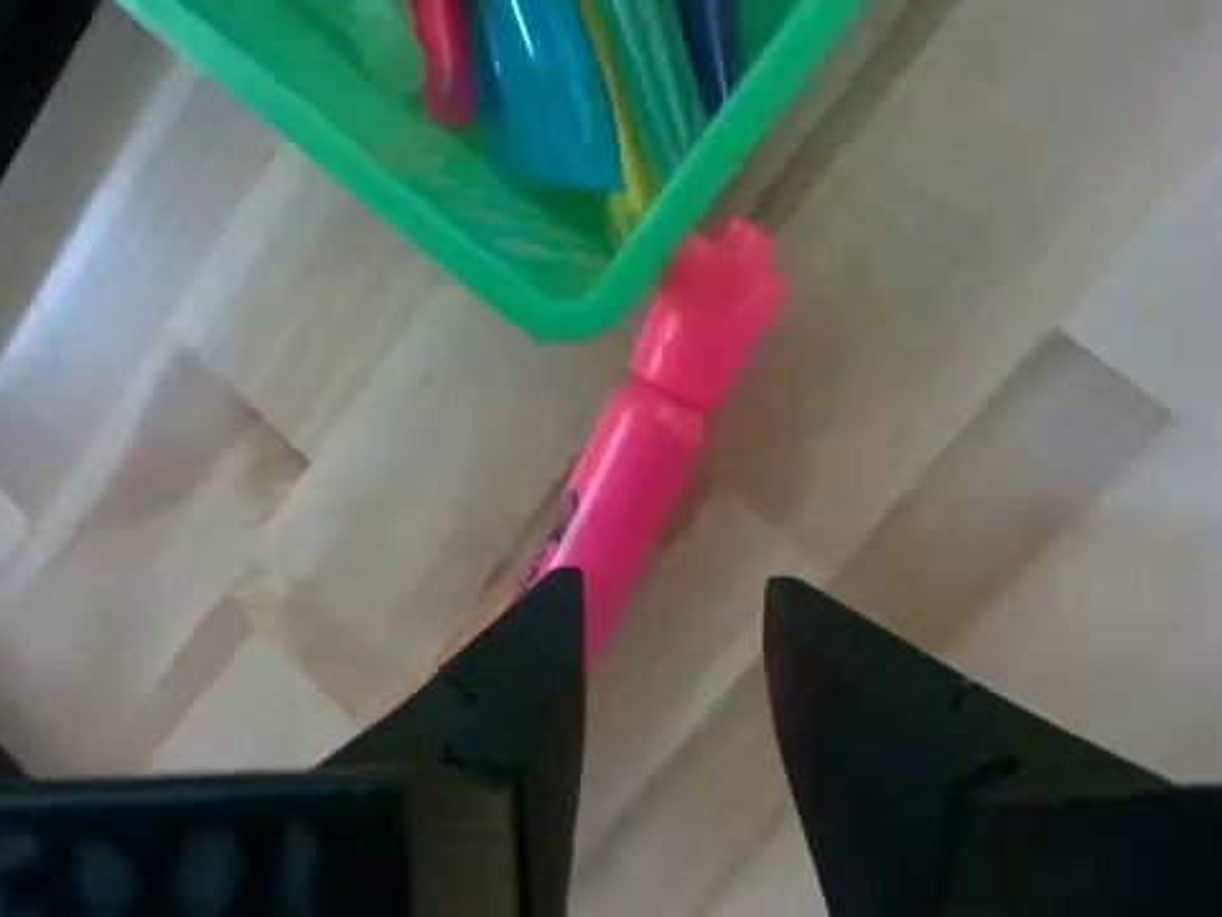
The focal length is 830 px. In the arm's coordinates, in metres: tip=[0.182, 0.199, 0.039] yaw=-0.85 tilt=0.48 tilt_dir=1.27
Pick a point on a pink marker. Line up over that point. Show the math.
Pink marker: at (660, 426)
Where the gripper would land: (713, 590)
Error right in the image ≈ -0.005 m
Error up in the image ≈ 0.026 m
Image right, in the arm's axes = (cos(yaw), sin(yaw)) = (cos(-0.85), sin(-0.85)) = (0.660, -0.751)
Image up, in the arm's axes = (-sin(yaw), cos(yaw)) = (0.751, 0.660)
Move = error right * image right + error up * image up = -0.005 * (0.660, -0.751) + 0.026 * (0.751, 0.660) = (0.016, 0.021) m
Target = tip + move = (0.182, 0.199) + (0.016, 0.021) = (0.198, 0.220) m
Distance to move = sqrt(0.016^2 + 0.021^2) = 0.026 m
Lined up before moving (within 0.02 m)? 0.026 >= 0.02, so no
